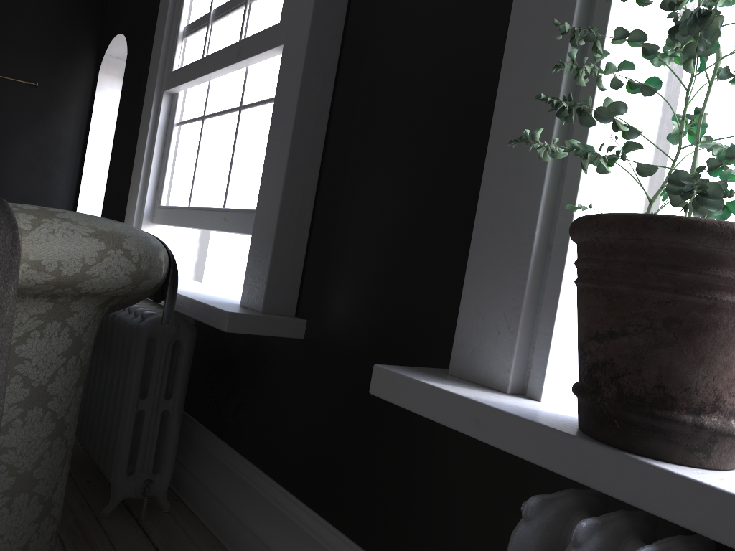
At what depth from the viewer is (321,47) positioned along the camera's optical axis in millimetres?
2205

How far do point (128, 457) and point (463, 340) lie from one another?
1664mm

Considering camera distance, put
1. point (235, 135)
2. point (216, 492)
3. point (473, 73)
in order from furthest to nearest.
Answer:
point (235, 135) → point (216, 492) → point (473, 73)

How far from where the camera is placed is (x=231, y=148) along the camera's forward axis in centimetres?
285

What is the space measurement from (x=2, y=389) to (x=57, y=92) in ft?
15.1

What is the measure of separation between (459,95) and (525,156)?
0.47m

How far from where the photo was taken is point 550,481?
4.45 ft

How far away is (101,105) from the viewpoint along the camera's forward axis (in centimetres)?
533

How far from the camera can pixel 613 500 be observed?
1.24 meters

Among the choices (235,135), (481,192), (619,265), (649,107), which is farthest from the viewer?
(235,135)

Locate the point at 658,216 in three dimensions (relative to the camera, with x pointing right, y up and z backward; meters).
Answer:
(0.40, 0.10, -0.88)

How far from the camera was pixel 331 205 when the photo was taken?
2177 mm

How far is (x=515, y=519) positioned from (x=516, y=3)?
115 centimetres

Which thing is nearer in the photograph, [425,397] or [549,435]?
[549,435]

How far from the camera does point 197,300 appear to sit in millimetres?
2256

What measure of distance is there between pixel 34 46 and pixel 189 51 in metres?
2.59

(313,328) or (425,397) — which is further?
(313,328)

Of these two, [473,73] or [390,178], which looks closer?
[473,73]

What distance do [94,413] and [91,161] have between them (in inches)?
126

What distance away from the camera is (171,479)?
2.89 m

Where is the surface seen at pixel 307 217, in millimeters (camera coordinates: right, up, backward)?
(-212, 250, -2253)

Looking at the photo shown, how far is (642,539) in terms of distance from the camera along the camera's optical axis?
3.07 feet

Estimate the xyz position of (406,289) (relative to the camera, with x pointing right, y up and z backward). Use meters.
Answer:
(0.11, 0.00, -1.81)
